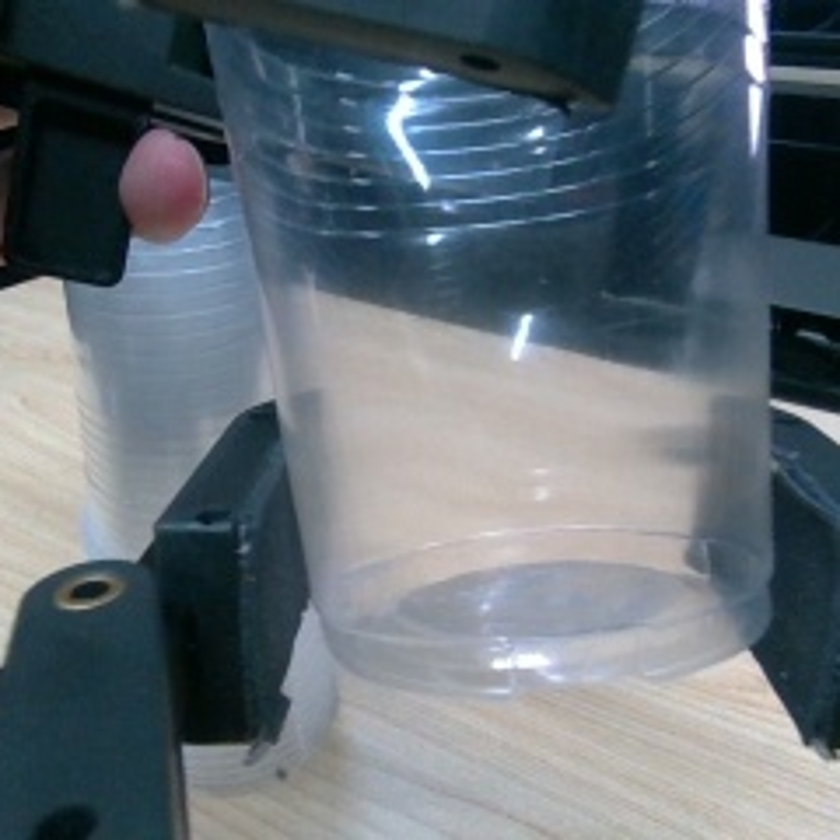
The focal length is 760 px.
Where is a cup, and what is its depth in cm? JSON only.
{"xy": [505, 243], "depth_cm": 6.9}
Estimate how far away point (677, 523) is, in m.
0.08
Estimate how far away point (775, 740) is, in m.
0.27
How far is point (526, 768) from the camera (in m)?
0.25
